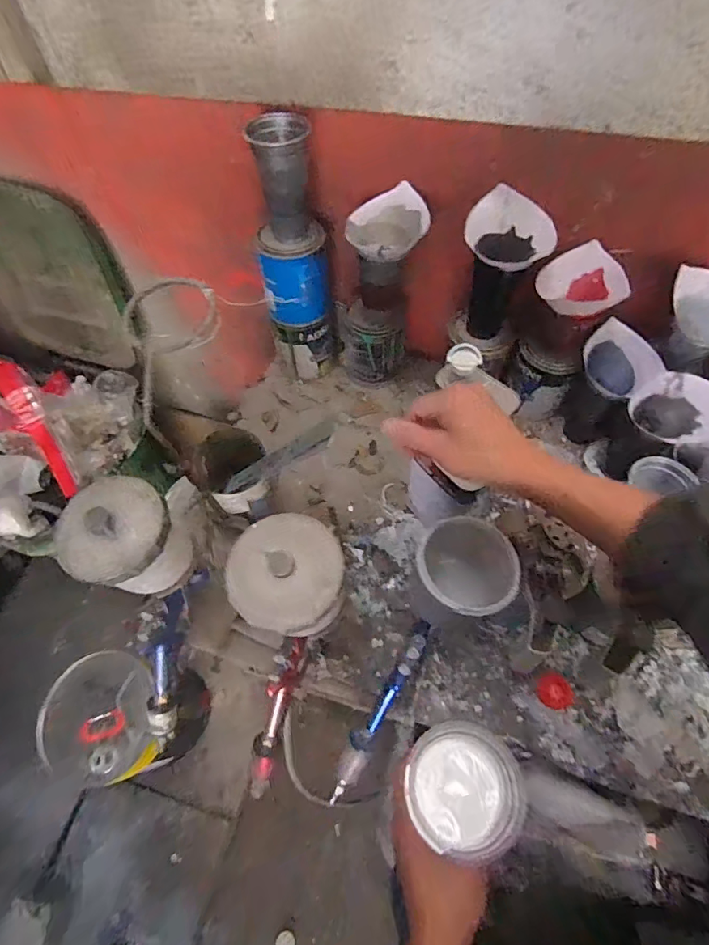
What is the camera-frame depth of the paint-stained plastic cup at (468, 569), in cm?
49.0
